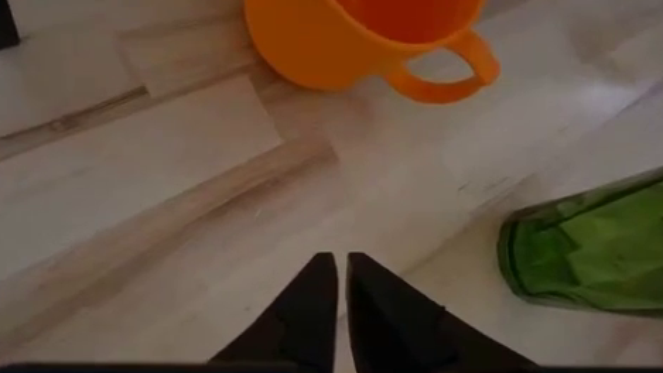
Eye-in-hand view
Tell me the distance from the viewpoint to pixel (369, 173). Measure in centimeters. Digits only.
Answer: 26.2
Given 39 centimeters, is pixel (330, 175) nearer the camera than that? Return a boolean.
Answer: true
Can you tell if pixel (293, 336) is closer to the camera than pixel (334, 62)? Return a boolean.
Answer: true
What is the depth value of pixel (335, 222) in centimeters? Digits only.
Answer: 24.5
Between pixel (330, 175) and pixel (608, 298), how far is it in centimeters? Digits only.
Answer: 15.4
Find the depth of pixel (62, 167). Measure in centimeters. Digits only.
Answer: 19.0
